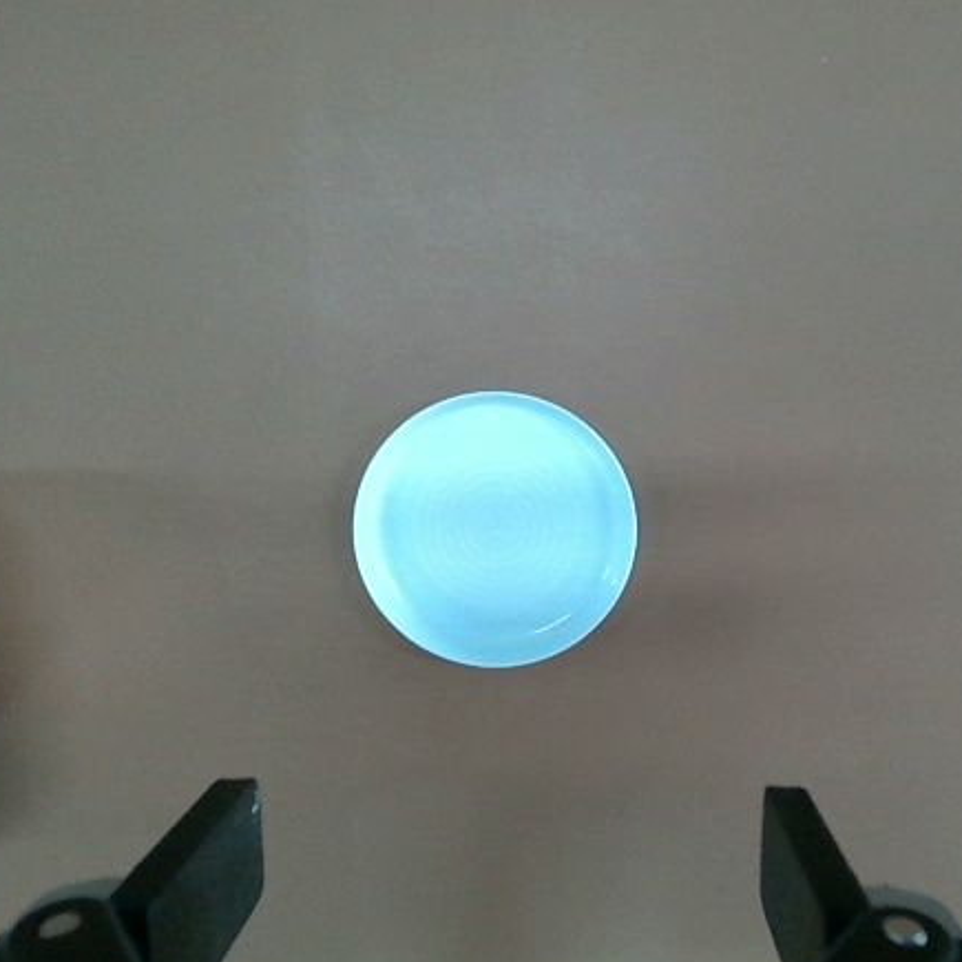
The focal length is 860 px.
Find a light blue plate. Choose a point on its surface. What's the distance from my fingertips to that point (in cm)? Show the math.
Where the fingertips would meet: pixel (519, 806), depth ≈ 16.4 cm
Light blue plate: pixel (494, 507), depth ≈ 57.2 cm
Forward = object depth - fingertip depth = 57.2 - 16.4 = 40.8 cm
Right of the fingertips ≈ -4.4 cm
Down from the fingertips ≈ -5.1 cm
Distance = sqrt(forward^2 + right^2 + down^2) = sqrt(40.8^2 + (-4.4)^2 + (-5.1)^2) = 41.4 cm
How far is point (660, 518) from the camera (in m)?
0.584
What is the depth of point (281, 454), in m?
0.560
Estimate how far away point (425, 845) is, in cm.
61.6
